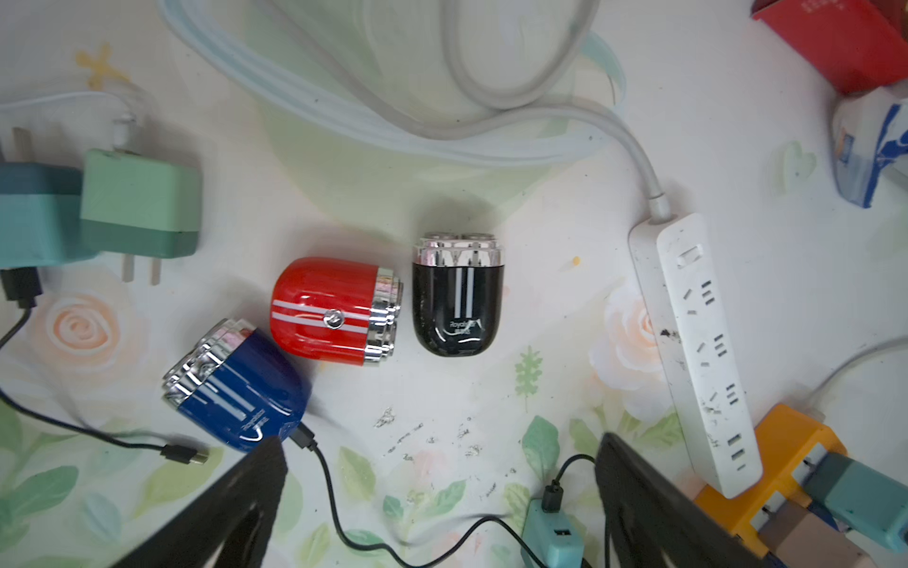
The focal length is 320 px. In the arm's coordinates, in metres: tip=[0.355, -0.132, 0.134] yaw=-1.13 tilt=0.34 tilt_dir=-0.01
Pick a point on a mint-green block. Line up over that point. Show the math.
Mint-green block: pixel (140, 216)
Spot straight below the gripper: (419, 335)
Error right in the picture ≈ -0.137 m
Error up in the picture ≈ 0.068 m
Picture right, in the arm's axes = (cos(yaw), sin(yaw)) = (cos(-1.13), sin(-1.13)) = (0.427, -0.904)
Picture up, in the arm's axes = (-sin(yaw), cos(yaw)) = (0.904, 0.427)
Move = error right × picture right + error up × picture up = -0.137 × (0.427, -0.904) + 0.068 × (0.904, 0.427) = (0.003, 0.153) m
Goal = tip + move = (0.355, -0.132) + (0.003, 0.153) = (0.358, 0.021) m
Length of the move = √(0.003² + 0.153²) = 0.153 m
Already lined up (within 0.02 m)? 0.153 ≥ 0.02, so no
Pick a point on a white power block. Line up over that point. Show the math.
White power block: pixel (669, 247)
Spot straight below the gripper: (419, 335)
Error right in the picture ≈ 0.172 m
Error up in the picture ≈ 0.047 m
Picture right, in the arm's axes = (cos(yaw), sin(yaw)) = (cos(-1.13), sin(-1.13)) = (0.427, -0.904)
Picture up, in the arm's axes = (-sin(yaw), cos(yaw)) = (0.904, 0.427)
Move = error right × picture right + error up × picture up = 0.172 × (0.427, -0.904) + 0.047 × (0.904, 0.427) = (0.116, -0.135) m
Goal = tip + move = (0.355, -0.132) + (0.116, -0.135) = (0.471, -0.267) m
Length of the move = √(0.116² + (-0.135)²) = 0.178 m
Already lined up (within 0.02 m)? 0.178 ≥ 0.02, so no
